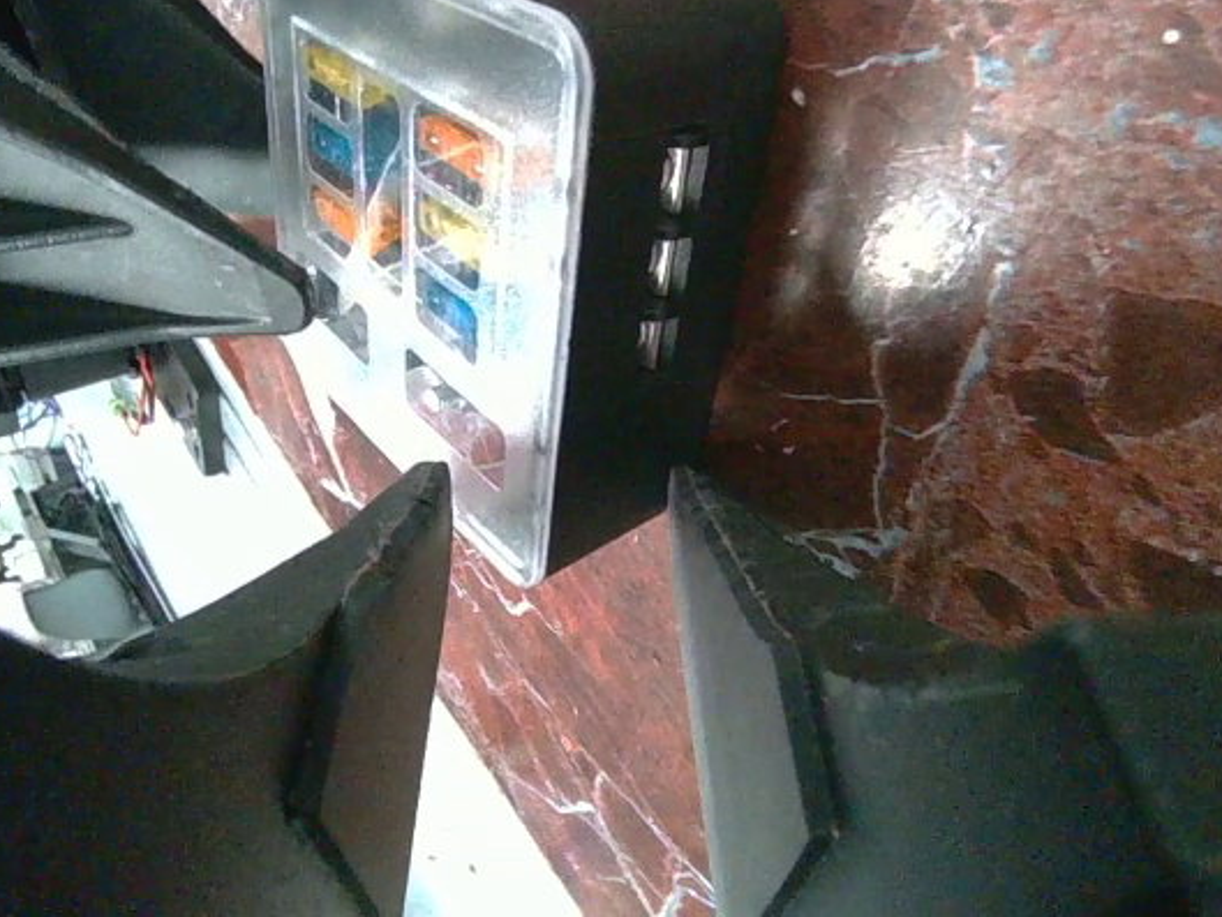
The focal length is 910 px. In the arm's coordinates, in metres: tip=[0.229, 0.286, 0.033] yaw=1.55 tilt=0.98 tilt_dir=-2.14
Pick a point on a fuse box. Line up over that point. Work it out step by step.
Fuse box: pixel (523, 114)
Where the gripper would land: (644, 434)
Gap right in the image ≈ 0.018 m (measured parallel to the ground, though from here the point appears left of the landing spot)
Gap up in the image ≈ 0.062 m
Image right, in the arm's axes = (cos(yaw), sin(yaw)) = (cos(1.55), sin(1.55)) = (0.021, 1.000)
Image up, in the arm's axes = (-sin(yaw), cos(yaw)) = (-1.000, 0.021)
Move = gap right * image right + gap up * image up = 0.018 * (0.021, 1.000) + 0.062 * (-1.000, 0.021) = (-0.062, 0.019) m
Goal = tip + move = (0.229, 0.286) + (-0.062, 0.019) = (0.167, 0.305) m
Distance to move = sqrt((-0.062)^2 + 0.019^2) = 0.065 m
Already lined up (within 0.02 m)? 0.065 >= 0.02, so no
